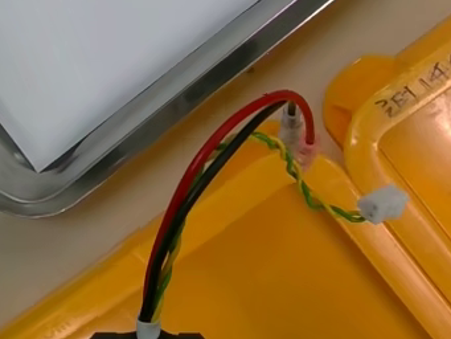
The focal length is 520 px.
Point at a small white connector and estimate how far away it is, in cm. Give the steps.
Location: (373, 203)
Edges: (360, 211), (407, 197)
Size in the image = √((407 - 360)² + (211 - 197)²) = 49 px
Real size ≈ 2.0 cm
Depth = focal length · real size / size in the image = 520 · 2.0 / 49 = 21.2 cm
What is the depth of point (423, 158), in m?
0.274
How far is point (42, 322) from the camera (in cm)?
24.1
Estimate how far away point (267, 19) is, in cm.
23.6
